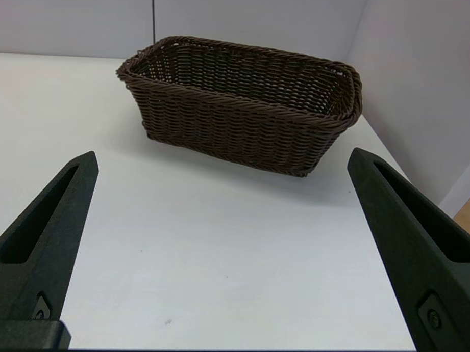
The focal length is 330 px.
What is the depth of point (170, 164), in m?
0.42
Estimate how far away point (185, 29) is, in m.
0.66
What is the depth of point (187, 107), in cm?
38.8
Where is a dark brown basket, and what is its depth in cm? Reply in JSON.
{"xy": [253, 105], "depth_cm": 34.4}
